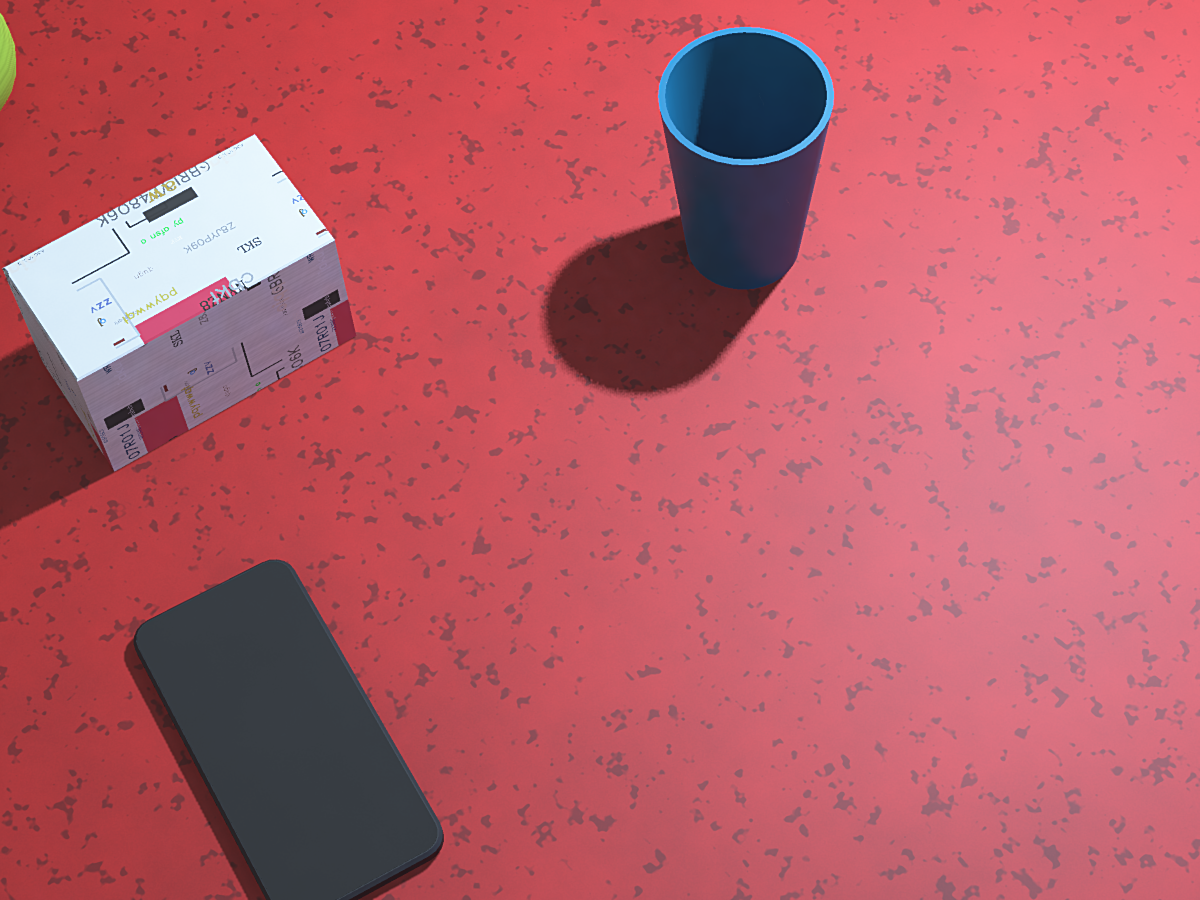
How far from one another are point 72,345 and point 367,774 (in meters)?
0.223

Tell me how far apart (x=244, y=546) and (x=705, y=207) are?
25.3 cm

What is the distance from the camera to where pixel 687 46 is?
1.078 meters

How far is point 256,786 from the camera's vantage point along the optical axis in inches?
40.06

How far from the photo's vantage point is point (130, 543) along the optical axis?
3.571 ft

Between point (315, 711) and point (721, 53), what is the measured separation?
33.9cm

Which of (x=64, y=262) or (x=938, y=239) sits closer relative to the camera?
(x=64, y=262)

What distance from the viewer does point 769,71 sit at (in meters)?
1.097

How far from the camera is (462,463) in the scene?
1.103m

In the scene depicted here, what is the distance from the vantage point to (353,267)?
45.66 inches

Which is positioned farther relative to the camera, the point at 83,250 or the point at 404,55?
the point at 404,55

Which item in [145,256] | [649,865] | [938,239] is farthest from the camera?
[938,239]

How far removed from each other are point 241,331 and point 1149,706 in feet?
1.390

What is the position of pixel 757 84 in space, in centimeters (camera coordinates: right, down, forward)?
(7.1, -16.5, 110.6)

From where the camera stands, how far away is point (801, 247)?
45.49 inches

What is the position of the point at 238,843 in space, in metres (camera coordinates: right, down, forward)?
(-0.148, 0.161, 1.006)

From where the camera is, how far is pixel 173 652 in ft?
3.447
